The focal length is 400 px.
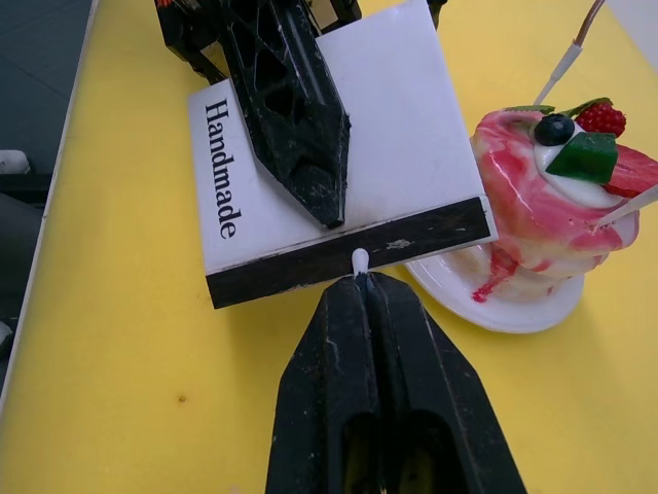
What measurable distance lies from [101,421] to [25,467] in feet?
0.080

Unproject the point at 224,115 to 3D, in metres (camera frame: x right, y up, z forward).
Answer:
(-0.033, 0.043, 0.129)

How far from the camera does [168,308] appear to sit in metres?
0.167

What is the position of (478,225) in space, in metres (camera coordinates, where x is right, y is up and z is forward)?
(0.040, 0.006, 0.108)

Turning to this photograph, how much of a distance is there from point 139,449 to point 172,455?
0.038ft

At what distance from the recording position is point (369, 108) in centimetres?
11.5

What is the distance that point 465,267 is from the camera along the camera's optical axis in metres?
0.193

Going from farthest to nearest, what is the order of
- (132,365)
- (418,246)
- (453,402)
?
(132,365), (418,246), (453,402)

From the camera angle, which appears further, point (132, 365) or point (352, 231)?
point (132, 365)

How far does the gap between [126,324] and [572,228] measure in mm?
181

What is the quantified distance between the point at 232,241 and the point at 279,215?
0.64 inches

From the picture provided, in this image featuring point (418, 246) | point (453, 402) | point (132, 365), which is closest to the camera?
point (453, 402)

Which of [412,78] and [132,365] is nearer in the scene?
[412,78]

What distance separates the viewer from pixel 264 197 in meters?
0.120

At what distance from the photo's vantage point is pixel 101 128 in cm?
20.0

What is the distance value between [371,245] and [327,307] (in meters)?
0.037

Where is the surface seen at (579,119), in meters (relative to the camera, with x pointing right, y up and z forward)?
(0.107, 0.055, 0.169)

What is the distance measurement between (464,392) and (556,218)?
12.3 centimetres

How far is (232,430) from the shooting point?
15.4cm

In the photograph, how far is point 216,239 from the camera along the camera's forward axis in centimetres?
12.3

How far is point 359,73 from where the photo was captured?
118 millimetres

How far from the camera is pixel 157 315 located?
165 millimetres
